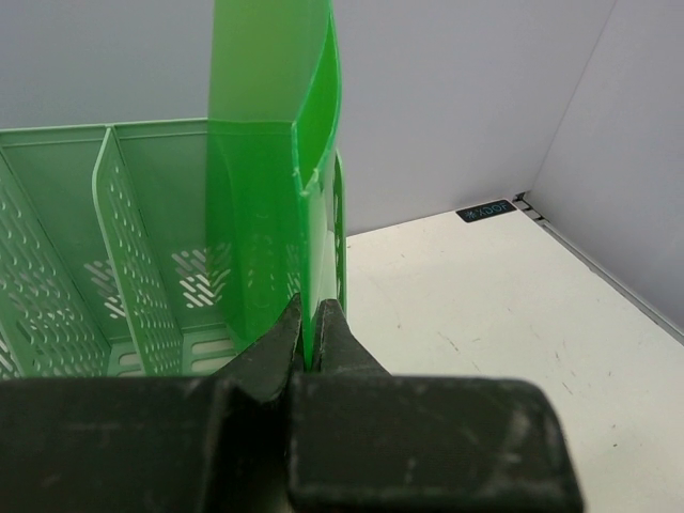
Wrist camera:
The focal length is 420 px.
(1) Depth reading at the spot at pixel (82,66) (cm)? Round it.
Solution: 37cm
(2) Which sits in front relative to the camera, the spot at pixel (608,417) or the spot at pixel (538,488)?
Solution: The spot at pixel (538,488)
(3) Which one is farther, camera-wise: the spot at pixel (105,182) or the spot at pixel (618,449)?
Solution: The spot at pixel (618,449)
